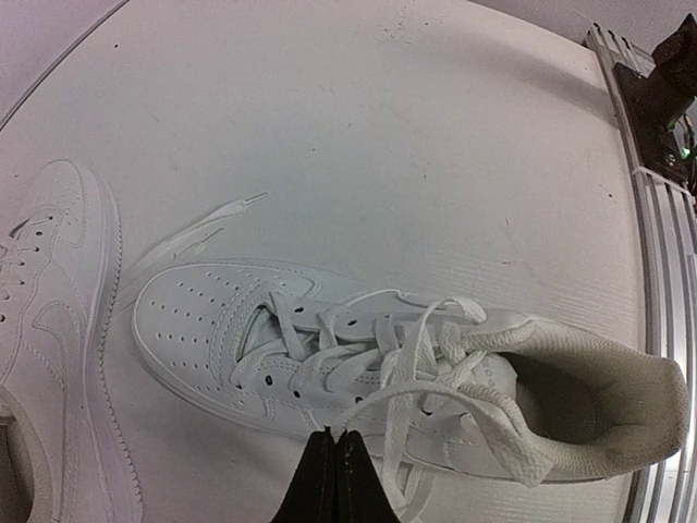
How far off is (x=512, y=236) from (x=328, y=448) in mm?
233

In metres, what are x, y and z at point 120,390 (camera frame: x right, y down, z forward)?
(-0.143, 0.089, 0.203)

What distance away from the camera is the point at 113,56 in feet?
1.15

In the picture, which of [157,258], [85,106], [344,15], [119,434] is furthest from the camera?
[344,15]

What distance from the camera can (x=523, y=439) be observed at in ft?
0.32

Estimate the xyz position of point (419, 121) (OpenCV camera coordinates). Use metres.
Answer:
(0.071, -0.117, 0.308)

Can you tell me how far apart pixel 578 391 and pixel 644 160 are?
0.29 metres

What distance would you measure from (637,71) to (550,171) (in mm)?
308

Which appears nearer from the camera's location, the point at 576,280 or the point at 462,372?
the point at 462,372

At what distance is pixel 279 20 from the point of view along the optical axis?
37.6 centimetres

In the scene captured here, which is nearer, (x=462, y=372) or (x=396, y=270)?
(x=462, y=372)

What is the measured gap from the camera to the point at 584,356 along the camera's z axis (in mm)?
141

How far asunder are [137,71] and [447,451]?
438 millimetres

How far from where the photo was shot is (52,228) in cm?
17.4

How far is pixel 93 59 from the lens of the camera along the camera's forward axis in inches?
13.84

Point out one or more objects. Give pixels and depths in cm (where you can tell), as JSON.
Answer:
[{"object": "rail", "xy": [653, 272], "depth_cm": 24.7}, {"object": "lace strand", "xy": [405, 390]}]

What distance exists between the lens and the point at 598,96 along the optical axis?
357 mm

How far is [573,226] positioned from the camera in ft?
0.89
